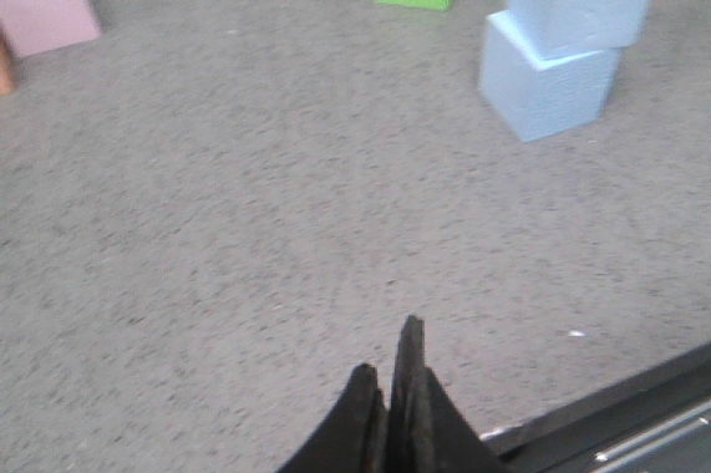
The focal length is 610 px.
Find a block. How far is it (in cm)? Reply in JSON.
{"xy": [543, 96], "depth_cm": 37.6}
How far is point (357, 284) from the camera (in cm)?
33.8
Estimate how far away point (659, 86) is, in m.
0.44
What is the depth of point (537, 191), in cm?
38.1
